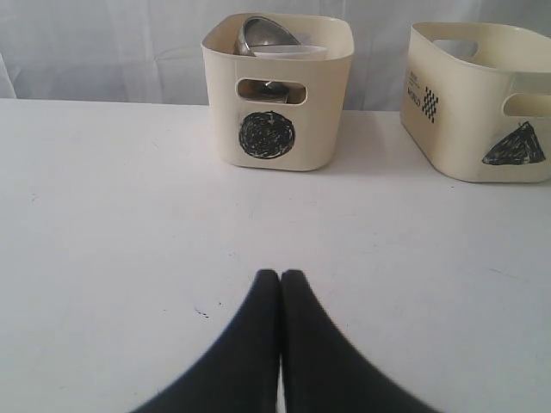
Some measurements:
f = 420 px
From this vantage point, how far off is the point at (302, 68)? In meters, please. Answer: 0.529 meters
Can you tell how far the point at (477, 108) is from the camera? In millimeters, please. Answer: 538 millimeters
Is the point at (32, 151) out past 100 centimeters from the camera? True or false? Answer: False
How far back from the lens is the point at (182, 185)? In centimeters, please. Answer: 55.8 centimeters
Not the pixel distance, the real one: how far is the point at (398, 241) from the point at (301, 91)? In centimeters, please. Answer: 22.5 centimeters
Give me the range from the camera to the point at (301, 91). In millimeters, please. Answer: 550 millimeters
